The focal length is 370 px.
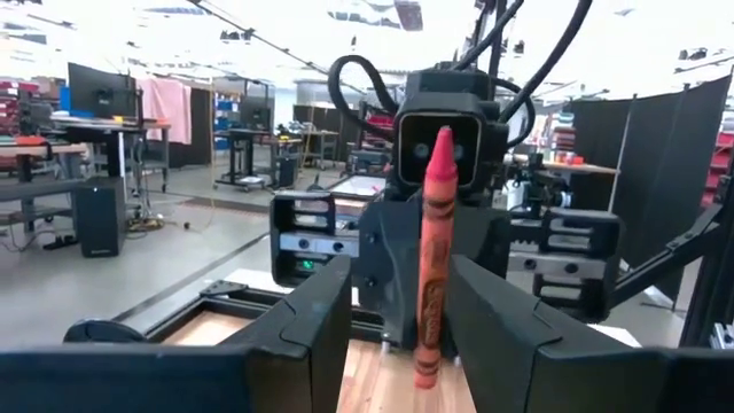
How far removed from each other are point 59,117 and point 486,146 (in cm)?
440.0

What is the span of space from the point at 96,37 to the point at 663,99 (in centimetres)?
636.5

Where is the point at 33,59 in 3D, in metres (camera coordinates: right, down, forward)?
(-3.946, -1.770, 4.330)

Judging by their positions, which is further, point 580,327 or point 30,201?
point 30,201

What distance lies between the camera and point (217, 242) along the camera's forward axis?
11.734ft

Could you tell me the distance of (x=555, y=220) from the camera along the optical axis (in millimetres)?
193

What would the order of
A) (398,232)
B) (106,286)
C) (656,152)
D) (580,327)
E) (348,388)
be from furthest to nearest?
(656,152) > (106,286) > (348,388) > (398,232) > (580,327)

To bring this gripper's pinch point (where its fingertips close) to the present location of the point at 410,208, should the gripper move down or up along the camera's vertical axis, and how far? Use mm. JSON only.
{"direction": "up", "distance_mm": 20}

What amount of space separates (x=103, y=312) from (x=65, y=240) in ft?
4.771

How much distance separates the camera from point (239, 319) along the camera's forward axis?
60.1 cm

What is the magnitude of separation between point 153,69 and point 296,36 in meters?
2.100

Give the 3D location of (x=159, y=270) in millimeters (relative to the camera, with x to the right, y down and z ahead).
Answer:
(-1614, 467, 2847)

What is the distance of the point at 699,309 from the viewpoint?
47.5 cm

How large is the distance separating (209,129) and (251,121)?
71.7 centimetres

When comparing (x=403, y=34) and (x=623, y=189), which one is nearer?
(x=623, y=189)

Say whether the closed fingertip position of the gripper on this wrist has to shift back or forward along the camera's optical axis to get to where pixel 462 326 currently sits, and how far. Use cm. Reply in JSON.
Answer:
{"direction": "back", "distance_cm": 2.0}

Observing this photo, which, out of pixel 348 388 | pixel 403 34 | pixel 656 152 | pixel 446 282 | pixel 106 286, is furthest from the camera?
pixel 403 34

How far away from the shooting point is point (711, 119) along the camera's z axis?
2.589 meters

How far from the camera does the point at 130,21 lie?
4.860 meters

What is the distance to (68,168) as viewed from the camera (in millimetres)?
3233

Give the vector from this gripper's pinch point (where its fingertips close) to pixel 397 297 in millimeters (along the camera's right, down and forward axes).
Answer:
(1, 15, 34)

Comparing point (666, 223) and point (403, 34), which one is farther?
point (403, 34)

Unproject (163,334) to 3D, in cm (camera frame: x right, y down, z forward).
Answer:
(-29.4, 17.8, 52.7)

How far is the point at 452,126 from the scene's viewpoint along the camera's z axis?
19.3 centimetres

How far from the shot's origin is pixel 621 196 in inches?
140.07

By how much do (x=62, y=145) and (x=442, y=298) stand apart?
3.974 m

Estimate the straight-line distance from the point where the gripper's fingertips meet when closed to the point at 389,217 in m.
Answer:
0.071
